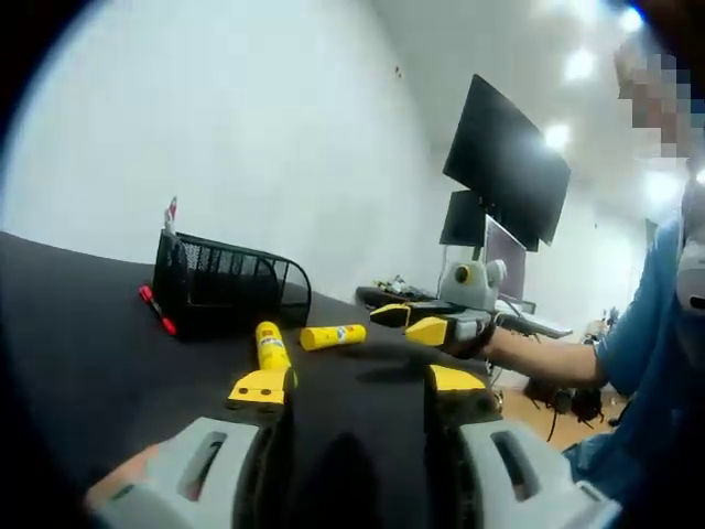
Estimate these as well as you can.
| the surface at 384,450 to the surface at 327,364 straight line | 14.3 cm. |
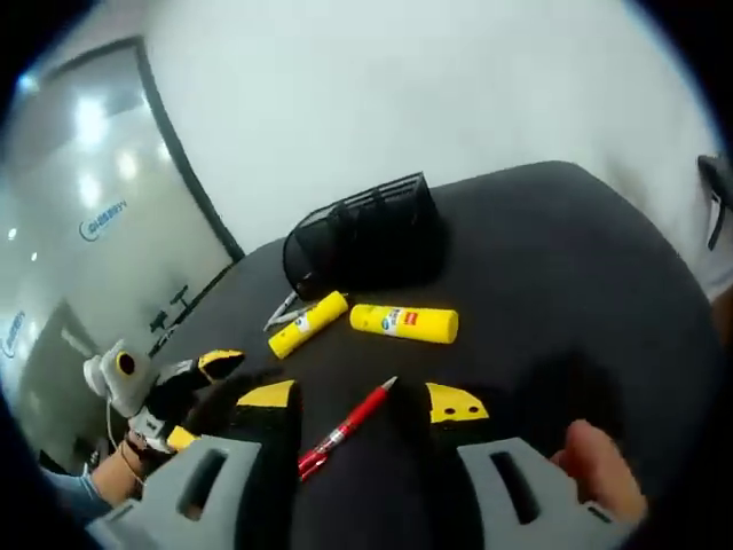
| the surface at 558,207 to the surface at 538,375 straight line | 27.0 cm. |
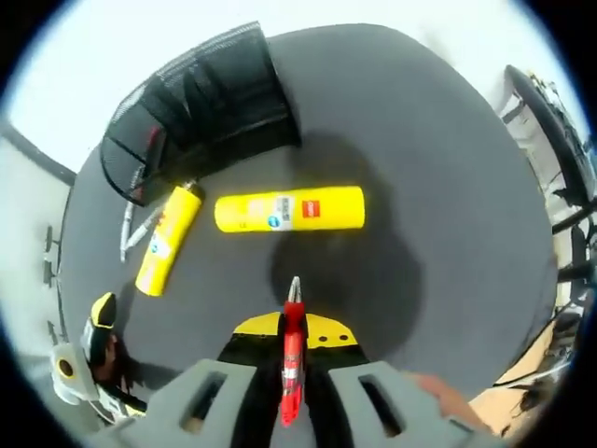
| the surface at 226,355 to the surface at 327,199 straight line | 11.2 cm. |
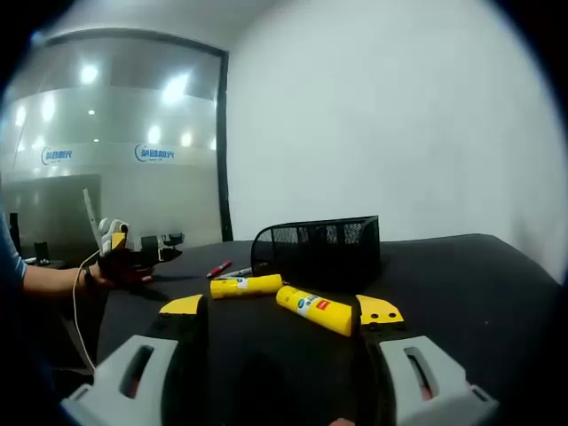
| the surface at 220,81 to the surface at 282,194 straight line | 105.0 cm. |
